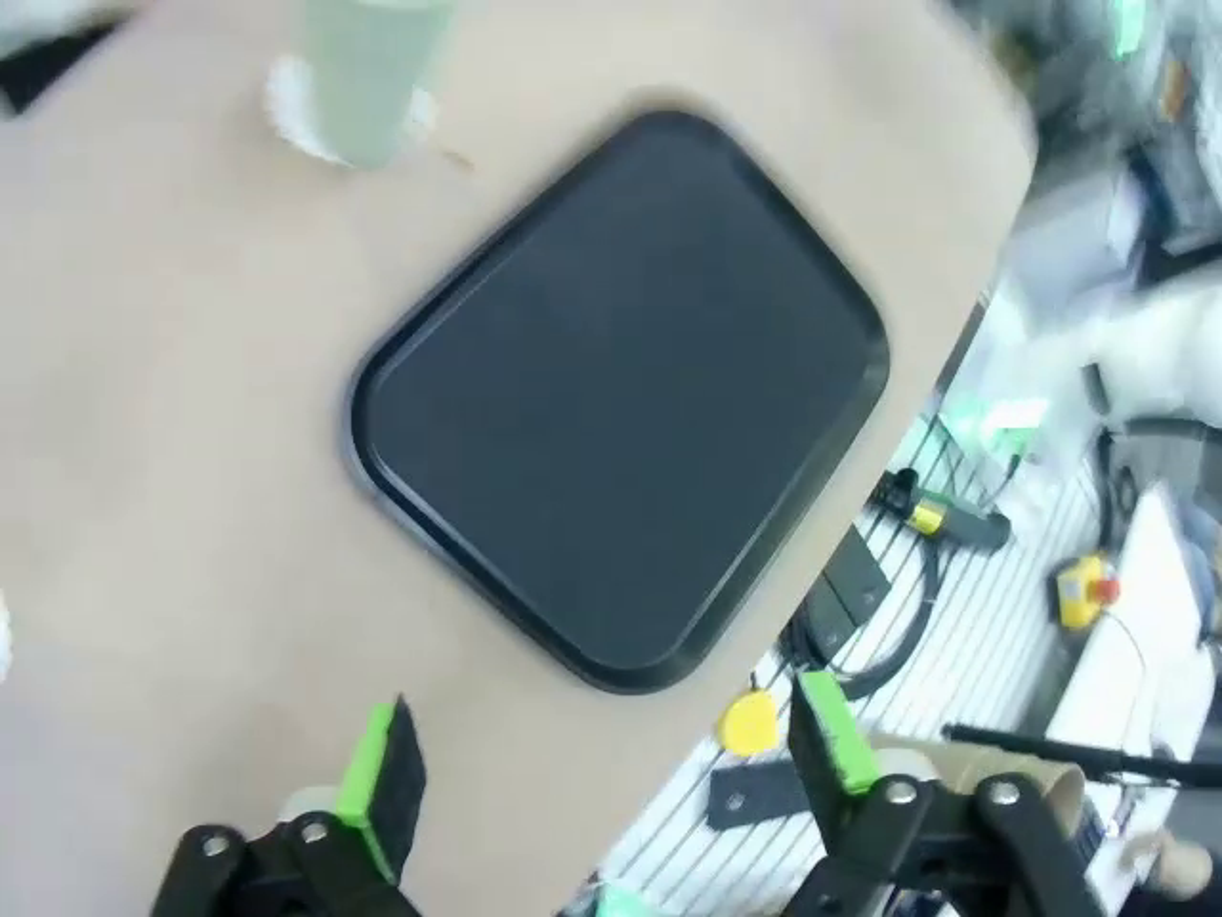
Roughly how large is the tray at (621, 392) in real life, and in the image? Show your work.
Physical span ≈ 26.0 cm
Edges: (481, 245), (780, 543)
Span in the image = √((780 − 481)² + (543 − 245)²) = 422 px
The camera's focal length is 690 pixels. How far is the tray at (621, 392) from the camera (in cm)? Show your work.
Distance from the camera = focal length × physical span ÷ span in the image = 690 × 26.0 ÷ 422 = 42.5 cm
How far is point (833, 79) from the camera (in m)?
0.507
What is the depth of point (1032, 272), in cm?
178.2
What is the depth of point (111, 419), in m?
0.302
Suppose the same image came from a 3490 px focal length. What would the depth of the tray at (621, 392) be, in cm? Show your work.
Distance from the camera = focal length × physical span ÷ span in the image = 3490 × 26.0 ÷ 422 = 215.0 cm
